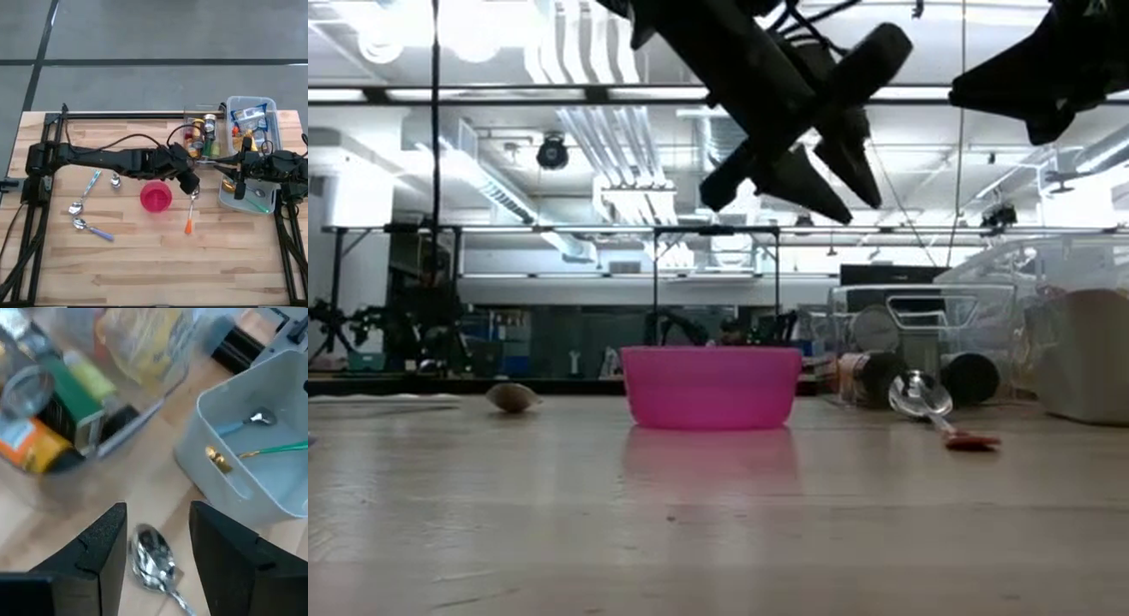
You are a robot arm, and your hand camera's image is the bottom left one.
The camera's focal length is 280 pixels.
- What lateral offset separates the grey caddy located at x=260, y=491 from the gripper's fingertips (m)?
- Looks like 0.092 m to the right.
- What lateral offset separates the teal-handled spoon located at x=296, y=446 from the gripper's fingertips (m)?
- Looks like 0.178 m to the right.
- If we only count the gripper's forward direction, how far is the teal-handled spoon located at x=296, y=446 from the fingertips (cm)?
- Close to 21.3 cm.
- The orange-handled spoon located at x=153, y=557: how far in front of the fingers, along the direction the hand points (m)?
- The orange-handled spoon located at x=153, y=557: 0.112 m.
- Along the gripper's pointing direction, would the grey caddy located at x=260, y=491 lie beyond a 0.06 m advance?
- Yes.
